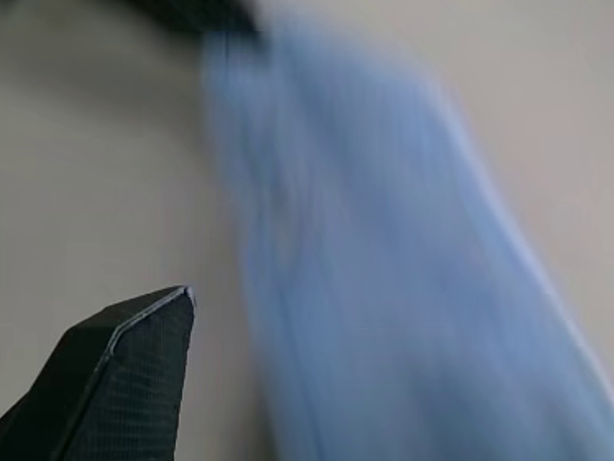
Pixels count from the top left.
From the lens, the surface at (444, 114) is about 27 centimetres away.
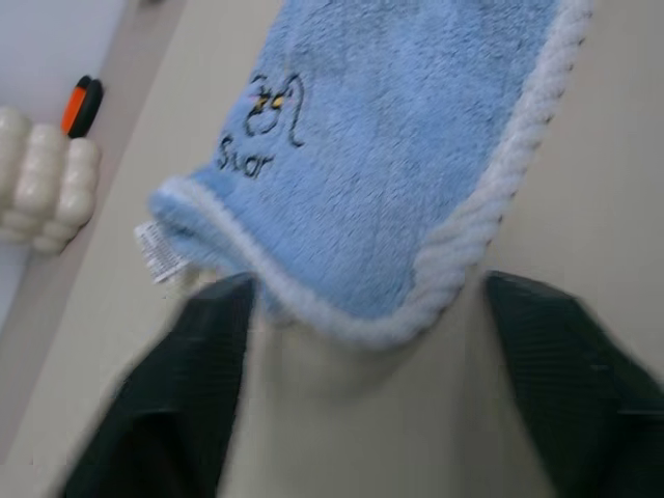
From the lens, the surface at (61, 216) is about 32 centimetres away.
